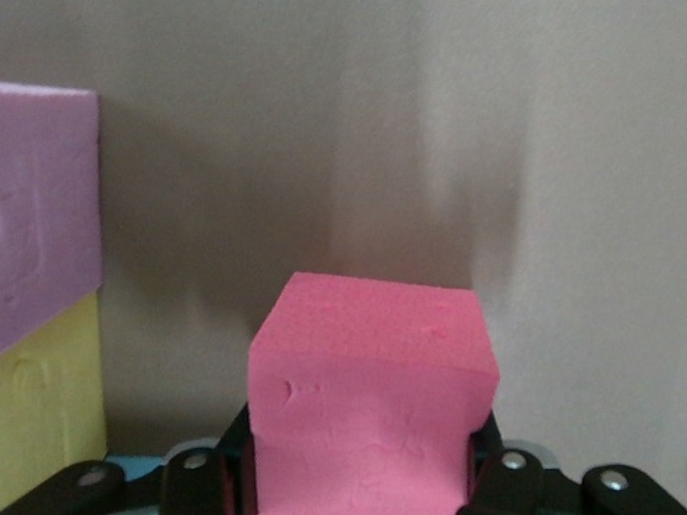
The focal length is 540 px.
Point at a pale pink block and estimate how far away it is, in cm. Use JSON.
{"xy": [25, 141], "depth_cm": 13.0}
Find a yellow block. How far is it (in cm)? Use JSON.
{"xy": [28, 413], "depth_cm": 14.5}
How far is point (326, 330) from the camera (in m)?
0.132
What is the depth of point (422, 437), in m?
0.126
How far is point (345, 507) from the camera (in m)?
0.131
